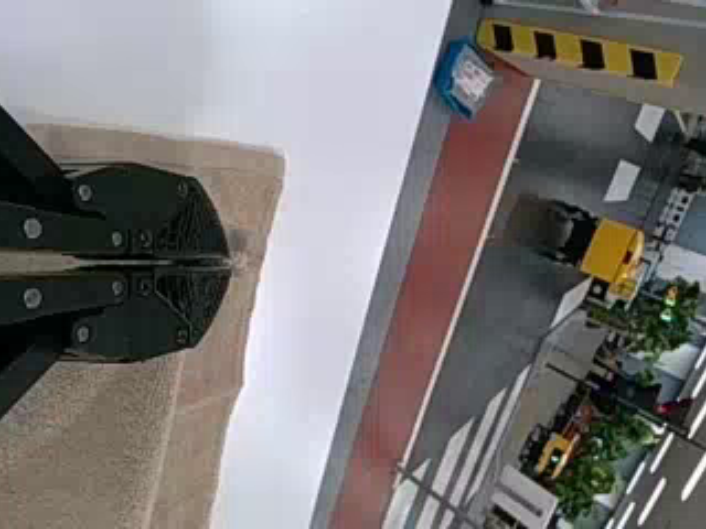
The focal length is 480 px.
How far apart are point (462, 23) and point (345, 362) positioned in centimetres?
173.7

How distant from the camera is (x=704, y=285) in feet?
41.24

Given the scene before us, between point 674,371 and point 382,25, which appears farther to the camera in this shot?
point 674,371

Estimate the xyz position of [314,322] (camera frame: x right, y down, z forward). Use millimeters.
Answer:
(-38, 60, 492)

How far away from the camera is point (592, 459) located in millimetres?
10062

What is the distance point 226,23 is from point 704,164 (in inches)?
597.40

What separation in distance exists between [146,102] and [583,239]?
4.75 meters

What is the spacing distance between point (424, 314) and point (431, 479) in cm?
251.2

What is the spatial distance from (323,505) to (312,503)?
234.4 cm

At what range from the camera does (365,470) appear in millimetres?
3080

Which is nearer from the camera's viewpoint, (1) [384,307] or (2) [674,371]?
(1) [384,307]

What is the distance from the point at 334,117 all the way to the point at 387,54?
3.09 inches

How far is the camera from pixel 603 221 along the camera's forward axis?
166.73 inches

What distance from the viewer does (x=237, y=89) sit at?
32.5 cm

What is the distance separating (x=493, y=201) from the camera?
2.94 metres

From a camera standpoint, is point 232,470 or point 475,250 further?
point 475,250

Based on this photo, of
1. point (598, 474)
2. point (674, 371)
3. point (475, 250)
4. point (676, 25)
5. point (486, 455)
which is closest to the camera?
point (676, 25)

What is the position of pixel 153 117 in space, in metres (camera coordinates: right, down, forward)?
(-0.119, -0.088, 0.294)

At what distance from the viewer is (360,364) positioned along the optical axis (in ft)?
7.89

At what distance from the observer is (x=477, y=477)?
648.3 cm

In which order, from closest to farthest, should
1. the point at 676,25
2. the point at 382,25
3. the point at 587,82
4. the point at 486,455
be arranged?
the point at 382,25
the point at 676,25
the point at 587,82
the point at 486,455

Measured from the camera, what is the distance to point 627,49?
163.6cm

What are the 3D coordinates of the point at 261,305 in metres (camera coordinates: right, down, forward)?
(-0.079, 0.036, 0.424)
